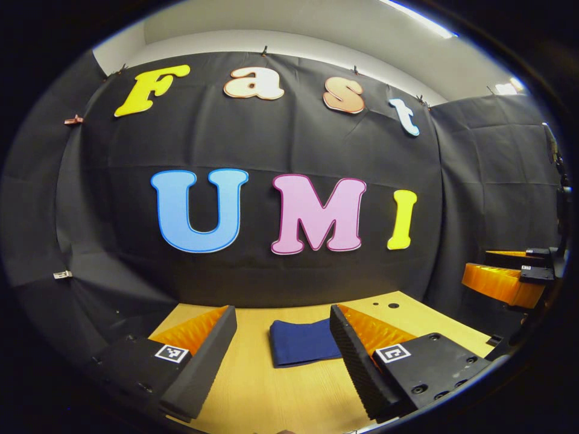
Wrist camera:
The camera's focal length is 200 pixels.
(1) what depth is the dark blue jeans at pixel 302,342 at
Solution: 0.499 m
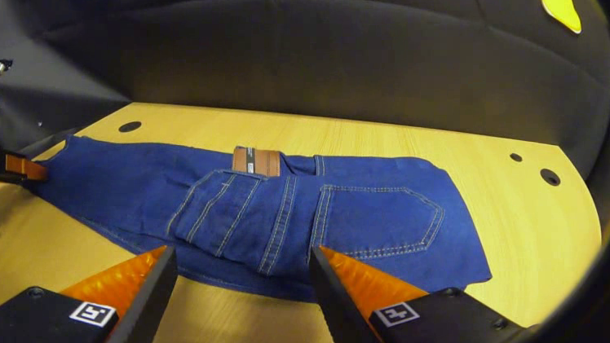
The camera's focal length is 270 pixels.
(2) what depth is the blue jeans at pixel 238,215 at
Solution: 0.249 m
